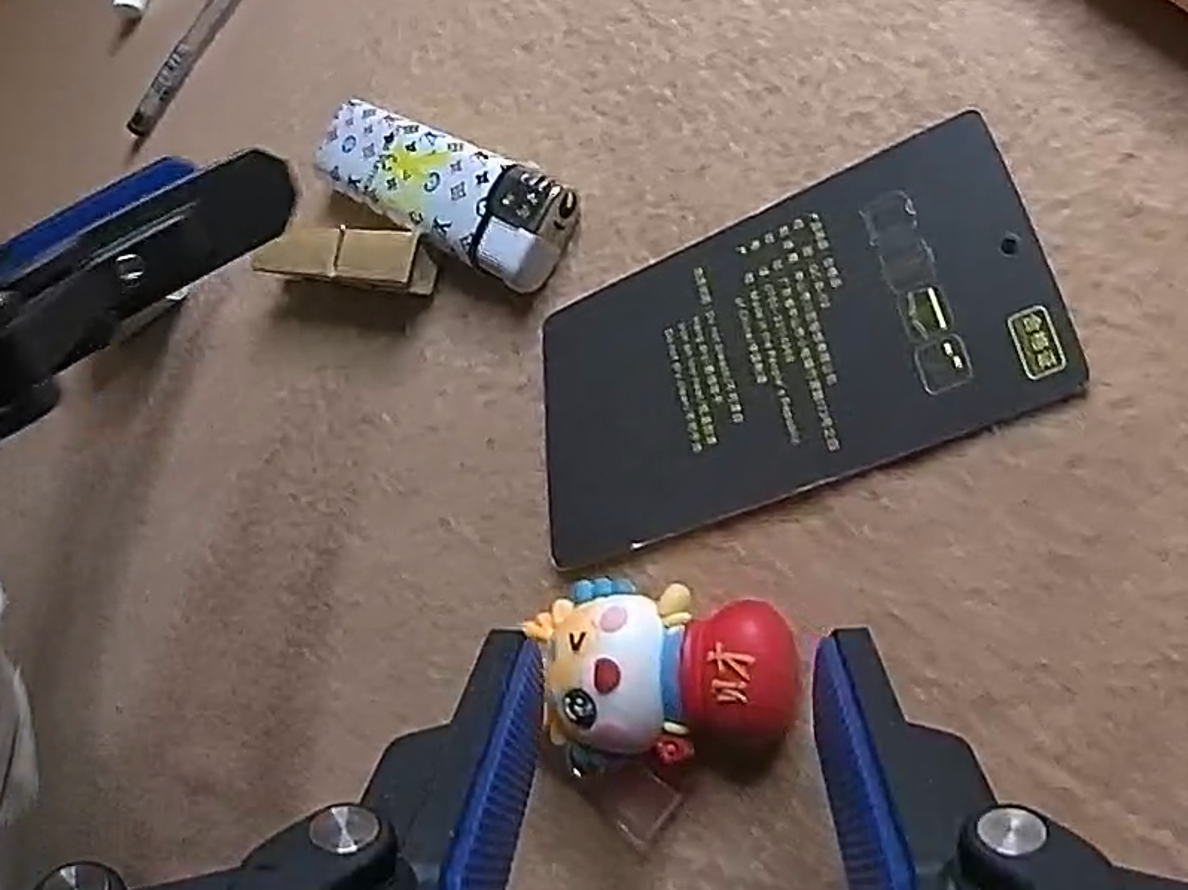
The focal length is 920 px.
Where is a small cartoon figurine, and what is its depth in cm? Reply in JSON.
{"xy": [640, 673], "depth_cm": 14.0}
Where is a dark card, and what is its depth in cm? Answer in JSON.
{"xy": [880, 317], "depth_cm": 14.6}
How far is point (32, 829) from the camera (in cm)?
27.5
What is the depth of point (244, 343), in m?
0.23
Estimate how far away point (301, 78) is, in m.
0.24
